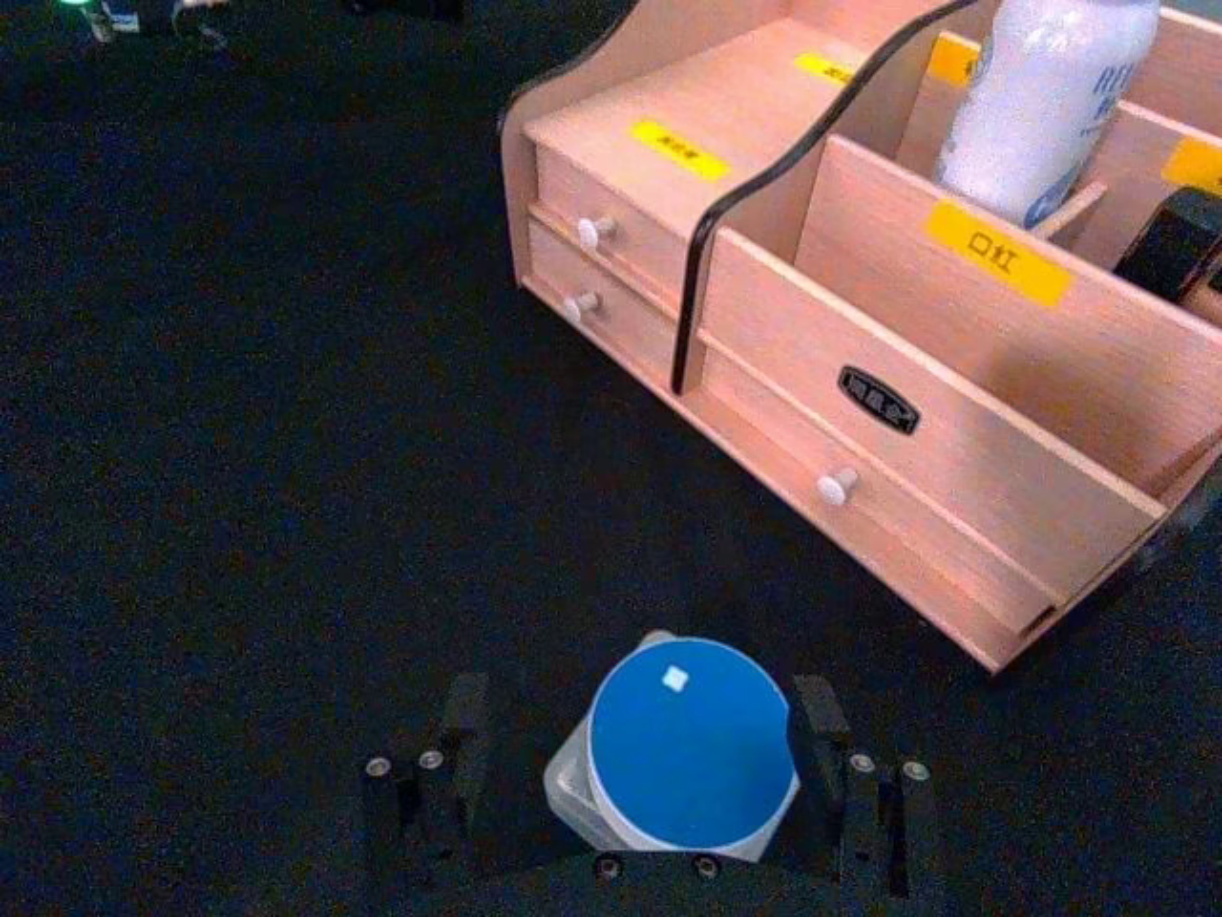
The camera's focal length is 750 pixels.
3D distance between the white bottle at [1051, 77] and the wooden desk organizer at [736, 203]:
10 centimeters
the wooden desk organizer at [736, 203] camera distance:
26 centimeters
